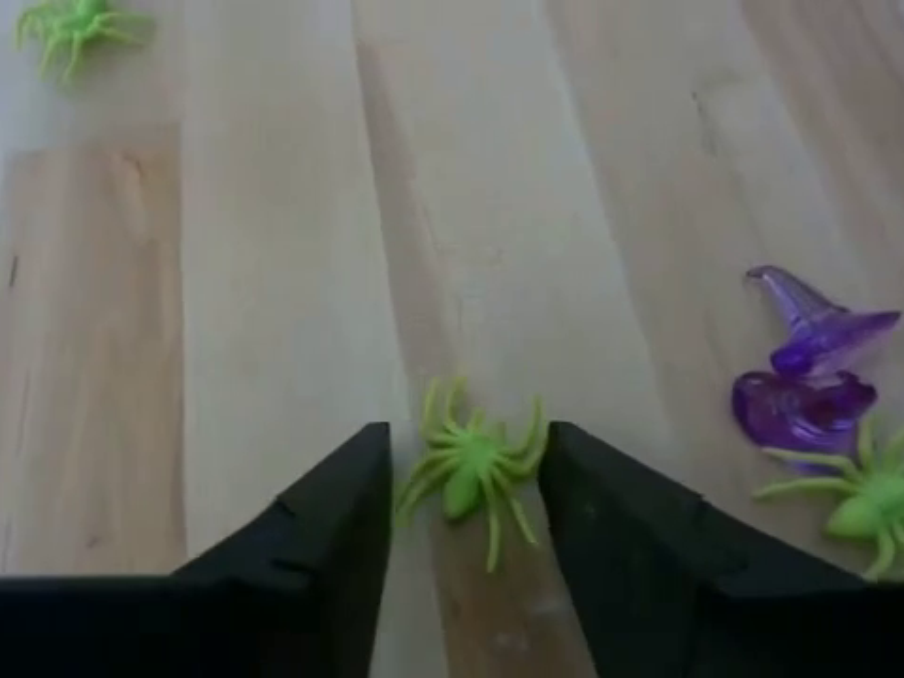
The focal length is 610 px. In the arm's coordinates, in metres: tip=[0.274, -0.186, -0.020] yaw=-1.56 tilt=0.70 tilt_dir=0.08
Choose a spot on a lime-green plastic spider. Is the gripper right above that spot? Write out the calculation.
Lime-green plastic spider: pixel (471, 466)
Going straight down, the gripper lands at: (472, 450)
Offset right in the image ≈ -0.001 m
Offset up in the image ≈ -0.004 m
Image right, in the arm's axes = (cos(yaw), sin(yaw)) = (cos(-1.56), sin(-1.56)) = (0.011, -1.000)
Image up, in the arm's axes = (-sin(yaw), cos(yaw)) = (1.000, 0.011)
Move = offset right × image right + offset up × image up = -0.001 × (0.011, -1.000) + (-0.004) × (1.000, 0.011) = (-0.004, 0.001) m
New position = tip + move = (0.274, -0.186) + (-0.004, 0.001) = (0.270, -0.185) m
Distance to move = √((-0.004)² + 0.001²) = 0.004 m
Lined up (within 0.02 m)? 0.004 < 0.02, so yes
